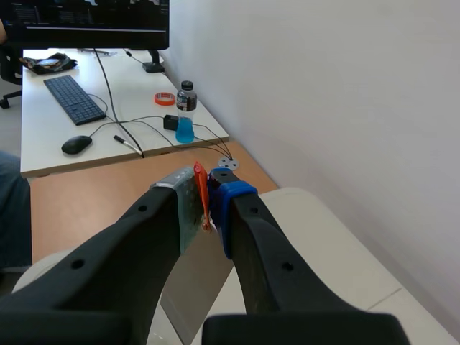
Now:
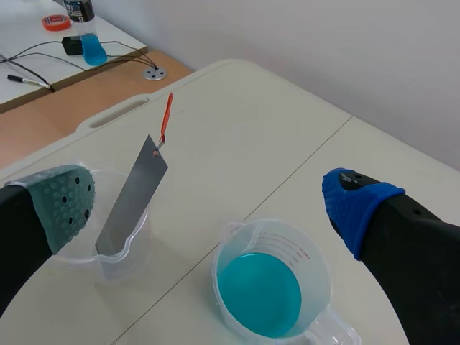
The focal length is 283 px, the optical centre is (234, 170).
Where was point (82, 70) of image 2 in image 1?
[170, 144]
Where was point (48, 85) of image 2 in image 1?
[140, 152]
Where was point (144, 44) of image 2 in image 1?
[227, 134]
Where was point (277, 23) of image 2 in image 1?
[349, 163]
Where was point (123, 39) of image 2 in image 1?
[212, 125]
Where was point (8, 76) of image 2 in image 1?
[115, 136]
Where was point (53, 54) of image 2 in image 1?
[153, 125]
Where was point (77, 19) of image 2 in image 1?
[182, 108]
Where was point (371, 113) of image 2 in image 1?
[426, 278]
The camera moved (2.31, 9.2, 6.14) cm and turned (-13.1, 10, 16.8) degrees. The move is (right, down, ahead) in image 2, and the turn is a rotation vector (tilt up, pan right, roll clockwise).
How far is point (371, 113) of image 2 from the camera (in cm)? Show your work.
Match in image 1: (426, 278)
Lens distortion: small
Without the rotation = (426, 278) rotated by (13.1, -10, -16.8) degrees = (367, 158)
Disparity in y = 158 - 113 = 45 px
Pixels from centre = 158 - 170 = -12 px
Depth = (focal length * move down - pixels from centre * move ahead) / disparity = (283 * 9.2 - (-12) * 6.14) / 45 = (2603.6 - (-73.68)) / 45 = 2677.28 / 45 = 59.5 cm
